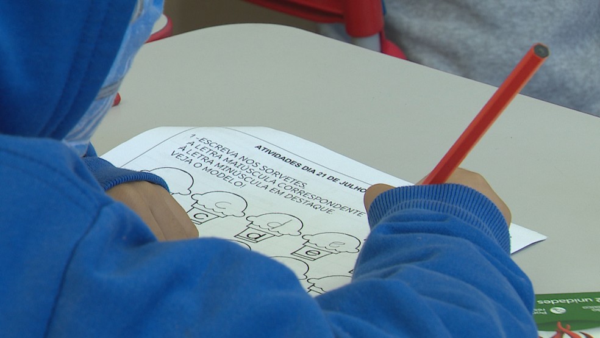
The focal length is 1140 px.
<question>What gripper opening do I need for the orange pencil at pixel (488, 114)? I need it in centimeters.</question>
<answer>Around 0.8 cm, I'd say.</answer>
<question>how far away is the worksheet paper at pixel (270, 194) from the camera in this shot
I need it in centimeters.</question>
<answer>Close to 63.9 cm.</answer>
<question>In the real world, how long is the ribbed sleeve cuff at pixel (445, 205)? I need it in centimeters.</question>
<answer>Roughly 6.1 cm.</answer>
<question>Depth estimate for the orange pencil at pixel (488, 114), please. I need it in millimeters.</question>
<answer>538 mm or so.</answer>
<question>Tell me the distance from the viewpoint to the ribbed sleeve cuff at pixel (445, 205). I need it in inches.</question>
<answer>Estimated at 20.8 in.</answer>
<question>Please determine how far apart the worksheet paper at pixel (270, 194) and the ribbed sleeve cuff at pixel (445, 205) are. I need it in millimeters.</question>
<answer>I'd say 139 mm.</answer>
